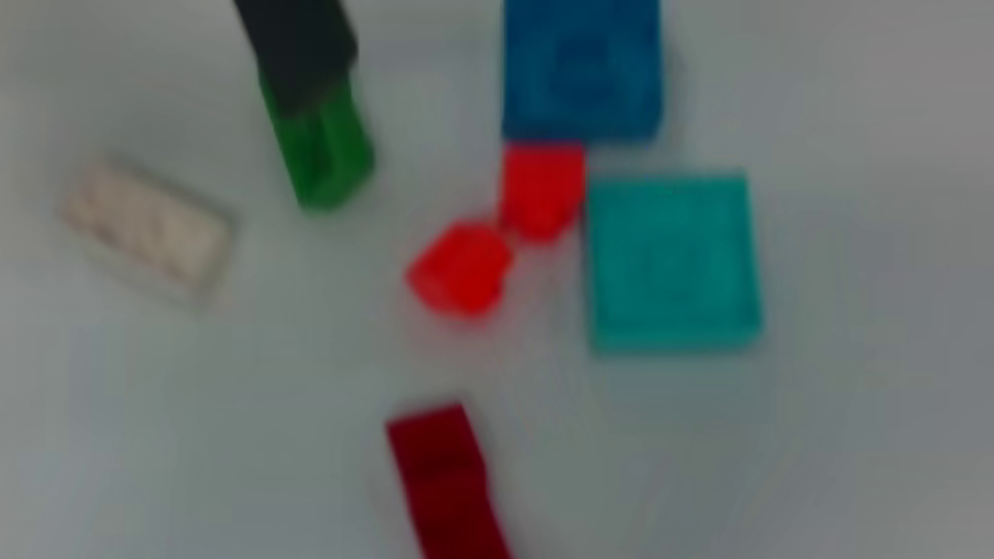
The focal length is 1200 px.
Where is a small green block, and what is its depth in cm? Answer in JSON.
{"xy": [326, 147], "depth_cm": 23.9}
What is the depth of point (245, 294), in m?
0.248
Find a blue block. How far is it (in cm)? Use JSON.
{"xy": [582, 34], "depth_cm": 24.8}
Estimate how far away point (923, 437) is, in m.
0.238
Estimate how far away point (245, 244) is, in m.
0.250
